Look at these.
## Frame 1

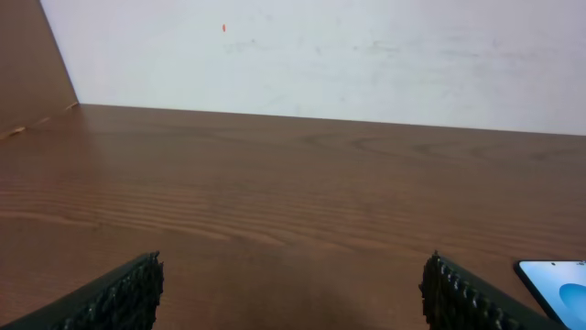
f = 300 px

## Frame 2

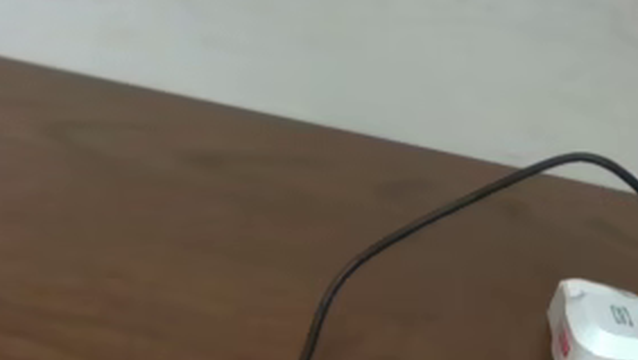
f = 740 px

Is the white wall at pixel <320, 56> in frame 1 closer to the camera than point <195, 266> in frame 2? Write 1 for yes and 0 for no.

0

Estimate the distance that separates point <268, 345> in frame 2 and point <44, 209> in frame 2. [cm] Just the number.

17.3

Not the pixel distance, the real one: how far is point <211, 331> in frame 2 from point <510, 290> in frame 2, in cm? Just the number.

18.8

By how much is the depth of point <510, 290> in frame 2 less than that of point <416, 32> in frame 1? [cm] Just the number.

6.8

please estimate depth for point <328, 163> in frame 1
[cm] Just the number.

46.7

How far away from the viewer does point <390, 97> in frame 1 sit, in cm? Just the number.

58.0

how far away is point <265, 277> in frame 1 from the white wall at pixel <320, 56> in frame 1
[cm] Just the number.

41.5

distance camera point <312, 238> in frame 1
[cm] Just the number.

33.1

